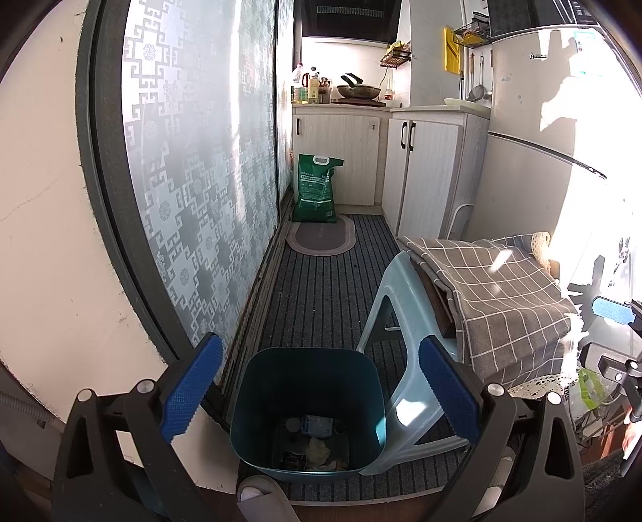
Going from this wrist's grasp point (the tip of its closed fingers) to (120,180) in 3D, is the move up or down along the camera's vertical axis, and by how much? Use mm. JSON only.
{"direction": "up", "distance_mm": 128}

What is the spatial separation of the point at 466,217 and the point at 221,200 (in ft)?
2.31

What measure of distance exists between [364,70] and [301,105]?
73.5 centimetres

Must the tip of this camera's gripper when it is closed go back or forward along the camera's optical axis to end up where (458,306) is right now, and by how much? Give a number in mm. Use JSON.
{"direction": "forward", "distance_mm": 114}

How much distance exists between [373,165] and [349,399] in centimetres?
137.2

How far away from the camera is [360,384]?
430 millimetres

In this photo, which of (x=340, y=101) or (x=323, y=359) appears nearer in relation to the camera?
(x=323, y=359)

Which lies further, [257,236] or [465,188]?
[257,236]

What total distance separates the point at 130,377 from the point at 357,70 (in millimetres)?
2110

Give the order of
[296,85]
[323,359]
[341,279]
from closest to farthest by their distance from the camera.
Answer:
[323,359]
[341,279]
[296,85]

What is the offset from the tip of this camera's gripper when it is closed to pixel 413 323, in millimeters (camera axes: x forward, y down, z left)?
(184, 45, -131)

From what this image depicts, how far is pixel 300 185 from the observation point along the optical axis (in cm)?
143.7

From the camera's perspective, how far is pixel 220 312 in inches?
20.43

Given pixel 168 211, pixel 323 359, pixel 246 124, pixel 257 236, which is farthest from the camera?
pixel 257 236

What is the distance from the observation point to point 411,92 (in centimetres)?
116.9

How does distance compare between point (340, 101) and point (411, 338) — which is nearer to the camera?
point (411, 338)

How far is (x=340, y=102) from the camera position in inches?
48.96

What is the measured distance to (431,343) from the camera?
0.10 m

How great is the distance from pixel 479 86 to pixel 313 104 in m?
1.02

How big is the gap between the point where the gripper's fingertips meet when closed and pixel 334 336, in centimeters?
70.1

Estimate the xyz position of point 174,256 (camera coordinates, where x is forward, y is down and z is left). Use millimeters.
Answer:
(336, -15, 222)

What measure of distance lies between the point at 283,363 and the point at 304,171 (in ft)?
4.08

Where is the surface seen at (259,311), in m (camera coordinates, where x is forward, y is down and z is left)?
(0.800, 0.152, 0.199)

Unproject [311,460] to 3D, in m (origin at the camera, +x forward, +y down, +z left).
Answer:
(0.438, 0.446, 0.015)

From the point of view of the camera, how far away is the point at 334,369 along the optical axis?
44.4cm

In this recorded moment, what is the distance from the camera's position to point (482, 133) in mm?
522

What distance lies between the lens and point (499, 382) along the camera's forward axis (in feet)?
0.71
